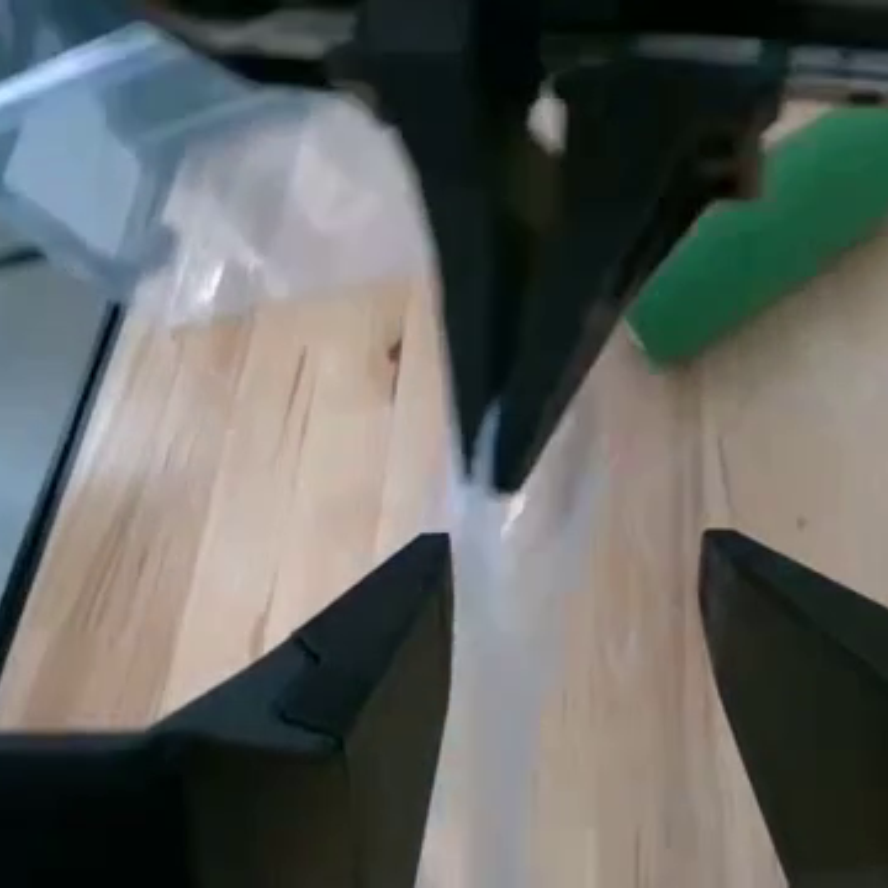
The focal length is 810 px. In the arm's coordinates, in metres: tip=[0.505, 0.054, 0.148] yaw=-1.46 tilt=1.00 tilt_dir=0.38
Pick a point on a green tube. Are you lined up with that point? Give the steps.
Green tube: pixel (773, 228)
Spot straight below the gripper: (741, 784)
Gap right in the picture ≈ 0.043 m
Gap up in the picture ≈ 0.164 m
Picture right, in the arm's axes = (cos(yaw), sin(yaw)) = (cos(-1.46), sin(-1.46)) = (0.111, -0.994)
Picture up, in the arm's axes = (-sin(yaw), cos(yaw)) = (0.994, 0.111)
Move = gap right * picture right + gap up * picture up = 0.043 * (0.111, -0.994) + 0.164 * (0.994, 0.111) = (0.168, -0.025) m
Goal = tip + move = (0.505, 0.054) + (0.168, -0.025) = (0.673, 0.029) m
Distance to move = sqrt(0.168^2 + (-0.025)^2) = 0.170 m
Lined up (within 0.02 m)? 0.170 >= 0.02, so no
